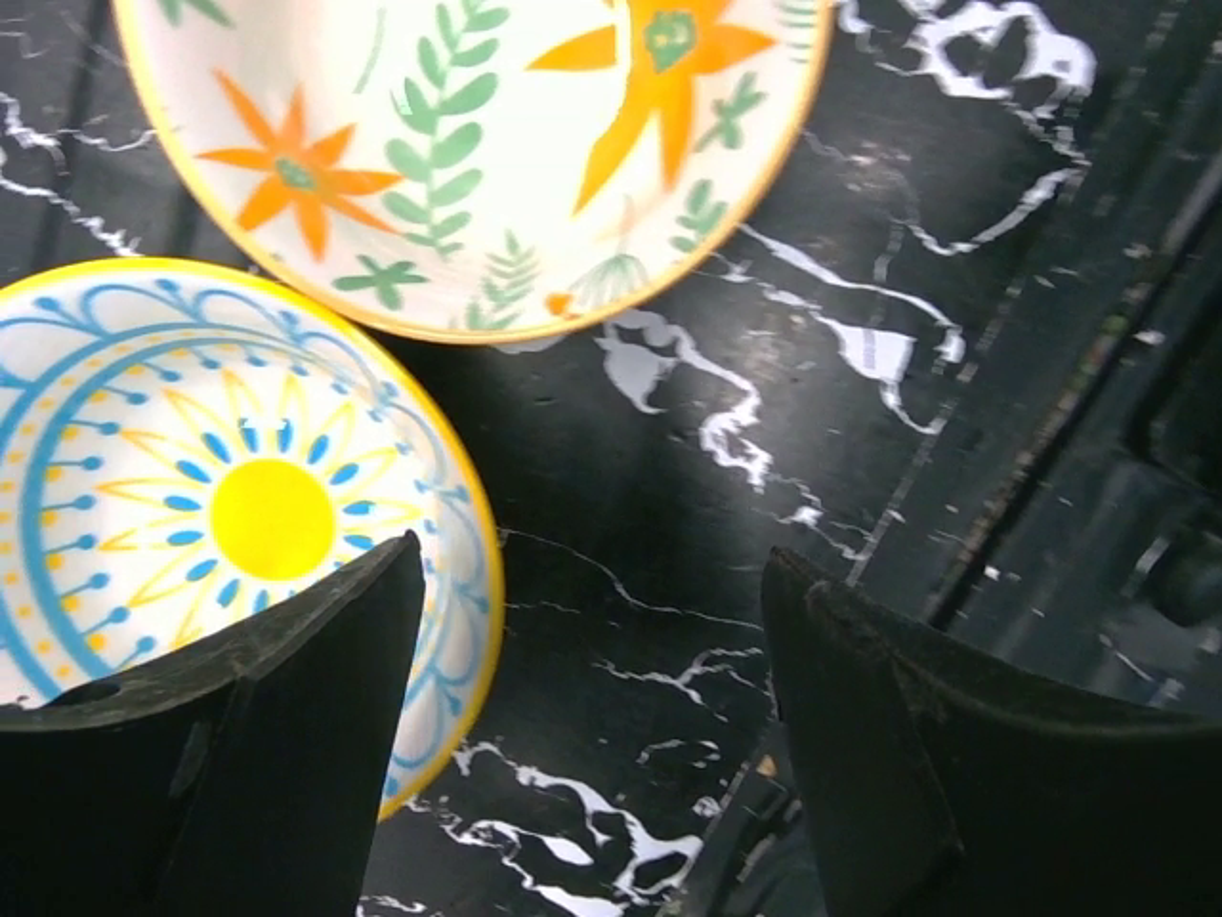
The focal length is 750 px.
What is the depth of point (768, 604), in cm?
13.7
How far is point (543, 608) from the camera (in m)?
0.20
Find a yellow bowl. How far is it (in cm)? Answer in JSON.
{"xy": [455, 170], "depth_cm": 17.1}
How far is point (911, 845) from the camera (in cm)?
7.5
